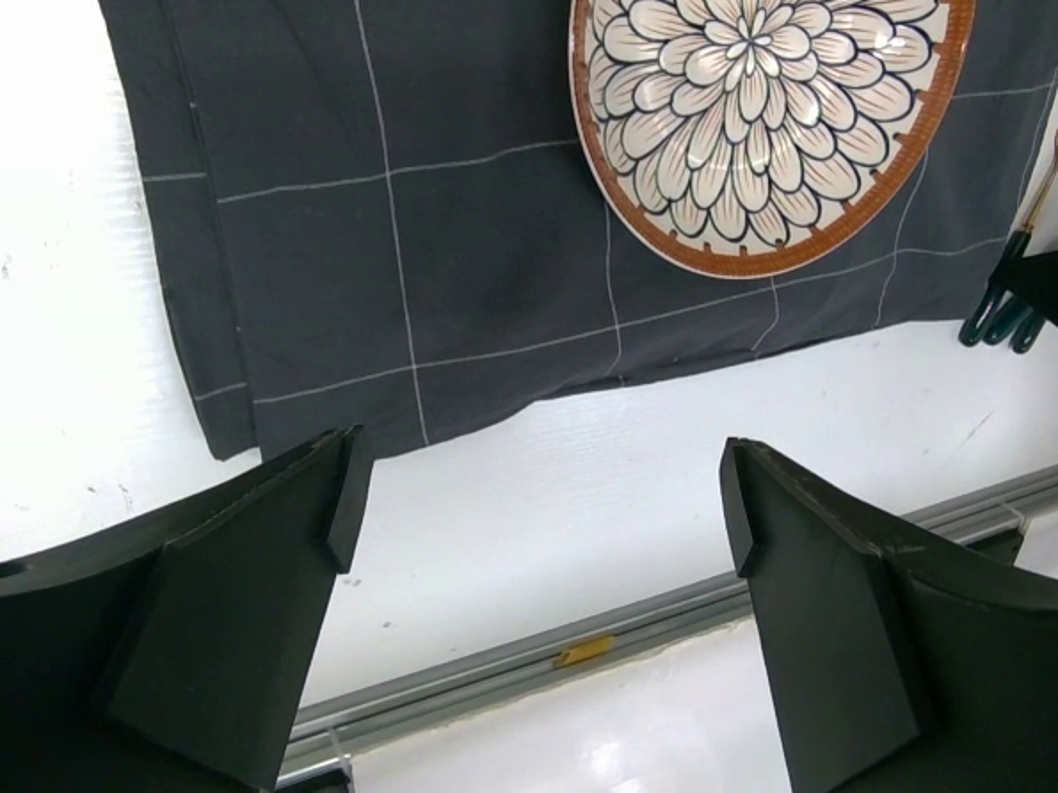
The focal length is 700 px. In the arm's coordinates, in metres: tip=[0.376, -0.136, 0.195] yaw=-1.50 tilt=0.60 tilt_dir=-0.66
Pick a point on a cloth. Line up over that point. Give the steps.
Cloth: pixel (397, 255)
Where the gripper would land: (384, 248)
Error right in the picture ≈ 0.005 m
Error up in the picture ≈ -0.003 m
Picture right, in the arm's axes = (cos(yaw), sin(yaw)) = (cos(-1.50), sin(-1.50)) = (0.071, -0.997)
Picture up, in the arm's axes = (-sin(yaw), cos(yaw)) = (0.997, 0.071)
Move = error right · picture right + error up · picture up = 0.005 · (0.071, -0.997) + (-0.003) · (0.997, 0.071) = (-0.003, -0.005) m
New position = tip + move = (0.376, -0.136) + (-0.003, -0.005) = (0.373, -0.141) m
Length of the move = √((-0.003)² + (-0.005)²) = 0.006 m
Lined up before moving (within 0.02 m)? 0.006 < 0.02, so yes
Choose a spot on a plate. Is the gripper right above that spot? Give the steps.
Plate: pixel (765, 82)
Where the gripper would land: (384, 248)
Error right in the picture ≈ 0.183 m
Error up in the picture ≈ 0.062 m
Picture right, in the arm's axes = (cos(yaw), sin(yaw)) = (cos(-1.50), sin(-1.50)) = (0.071, -0.997)
Picture up, in the arm's axes = (-sin(yaw), cos(yaw)) = (0.997, 0.071)
Move = error right · picture right + error up · picture up = 0.183 · (0.071, -0.997) + 0.062 · (0.997, 0.071) = (0.075, -0.178) m
New position = tip + move = (0.376, -0.136) + (0.075, -0.178) = (0.451, -0.314) m
Length of the move = √(0.075² + (-0.178)²) = 0.193 m
Lined up (within 0.02 m)? 0.193 ≥ 0.02, so no
